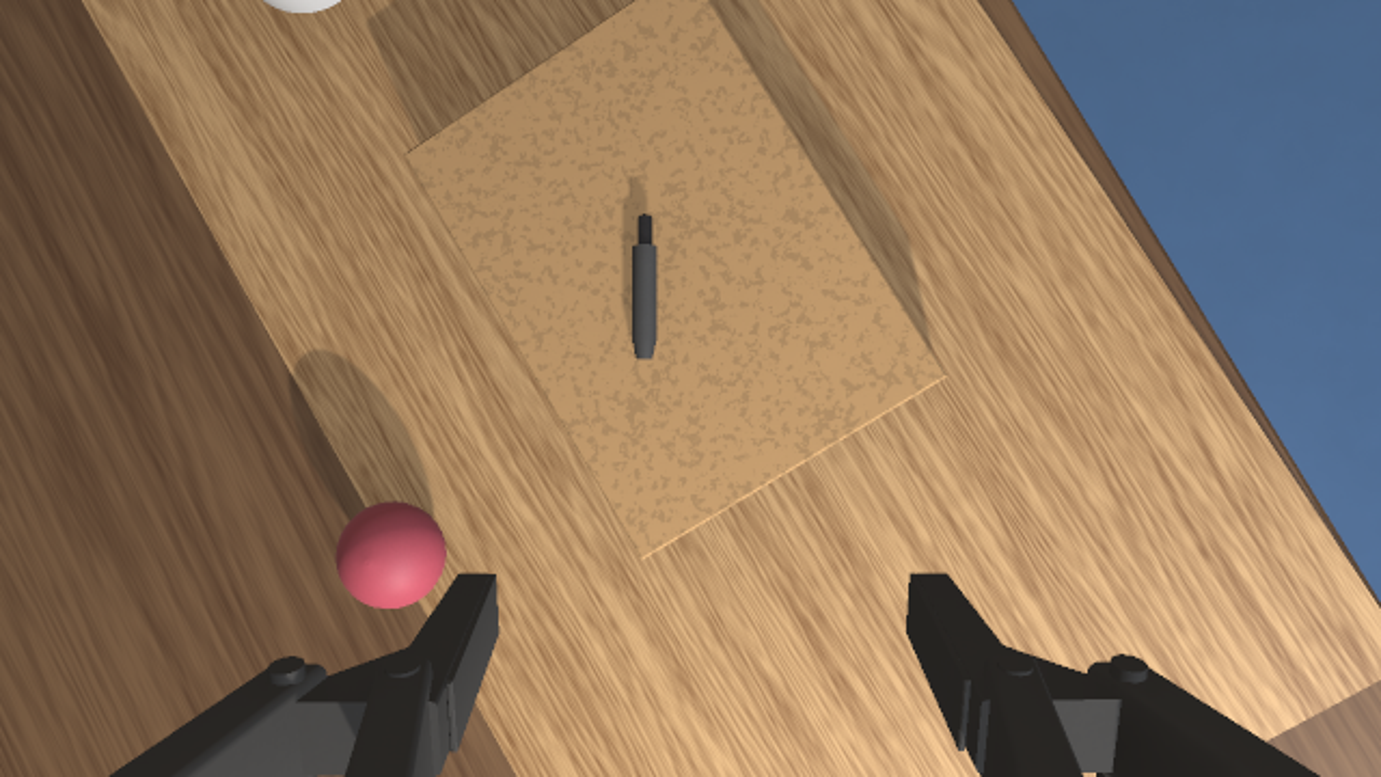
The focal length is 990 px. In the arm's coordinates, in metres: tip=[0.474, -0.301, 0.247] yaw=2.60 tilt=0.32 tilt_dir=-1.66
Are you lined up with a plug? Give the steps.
Plug: at (644, 290)
Where the gripper would land: (771, 497)
Offset right in the image ≈ -0.041 m
Offset up in the image ≈ 0.074 m
Image right, in the arm's axes = (cos(yaw), sin(yaw)) = (cos(2.60), sin(2.60)) = (-0.857, 0.516)
Image up, in the arm's axes = (-sin(yaw), cos(yaw)) = (-0.516, -0.857)
Move = offset right · image right + offset up · image up = -0.041 · (-0.857, 0.516) + 0.074 · (-0.516, -0.857) = (-0.003, -0.085) m
Target = tip + move = (0.474, -0.301) + (-0.003, -0.085) = (0.471, -0.386) m
Length of the move = √((-0.003)² + (-0.085)²) = 0.085 m
Lined up (within 0.02 m)? 0.085 ≥ 0.02, so no
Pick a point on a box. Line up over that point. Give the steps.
Box: at (732, 266)
Where the gripper would land: (771, 497)
Offset right in the image ≈ -0.011 m
Offset up in the image ≈ 0.083 m
Image right, in the arm's axes = (cos(yaw), sin(yaw)) = (cos(2.60), sin(2.60)) = (-0.857, 0.516)
Image up, in the arm's axes = (-sin(yaw), cos(yaw)) = (-0.516, -0.857)
Move = offset right · image right + offset up · image up = -0.011 · (-0.857, 0.516) + 0.083 · (-0.516, -0.857) = (-0.033, -0.077) m
Target = tip + move = (0.474, -0.301) + (-0.033, -0.077) = (0.441, -0.378) m
Length of the move = √((-0.033)² + (-0.077)²) = 0.084 m
Lined up already (within 0.02 m)? 0.084 ≥ 0.02, so no
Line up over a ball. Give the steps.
Ball: at (391, 555)
Where the gripper would land: (771, 497)
Offset right in the image ≈ -0.133 m
Offset up in the image ≈ -0.019 m
Image right, in the arm's axes = (cos(yaw), sin(yaw)) = (cos(2.60), sin(2.60)) = (-0.857, 0.516)
Image up, in the arm's axes = (-sin(yaw), cos(yaw)) = (-0.516, -0.857)
Move = offset right · image right + offset up · image up = -0.133 · (-0.857, 0.516) + (-0.019) · (-0.516, -0.857) = (0.124, -0.052) m
Target = tip + move = (0.474, -0.301) + (0.124, -0.052) = (0.598, -0.353) m
Length of the move = √(0.124² + (-0.052)²) = 0.134 m
Lined up already (within 0.02 m)? 0.134 ≥ 0.02, so no
